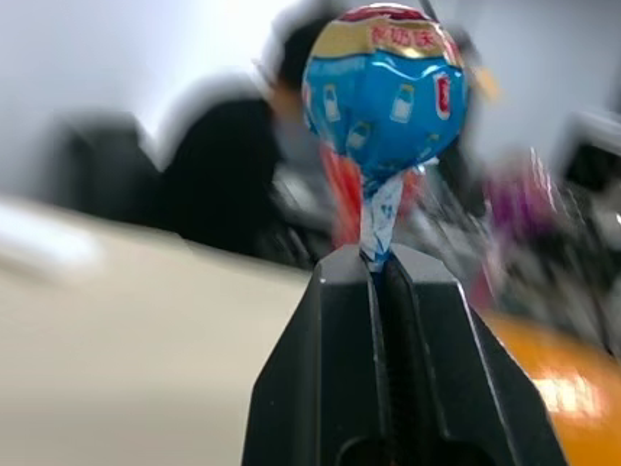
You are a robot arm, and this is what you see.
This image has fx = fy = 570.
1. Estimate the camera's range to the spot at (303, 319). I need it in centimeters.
I'd estimate 7 cm.
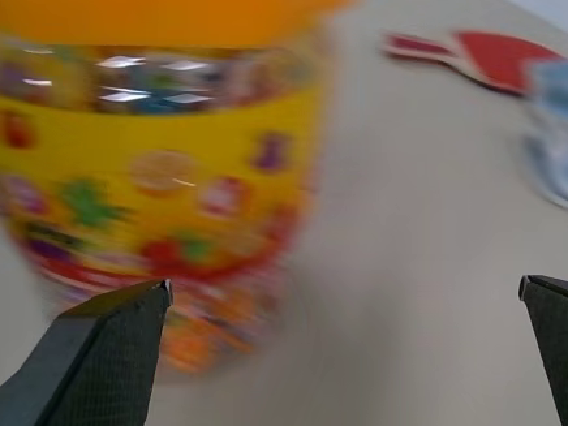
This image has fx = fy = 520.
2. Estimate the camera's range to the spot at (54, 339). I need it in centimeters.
I'd estimate 7 cm.
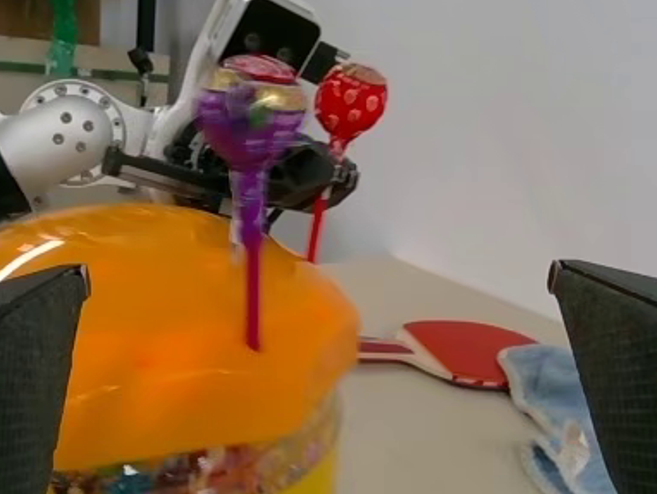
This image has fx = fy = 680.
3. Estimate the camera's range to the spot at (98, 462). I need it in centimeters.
I'd estimate 16 cm.
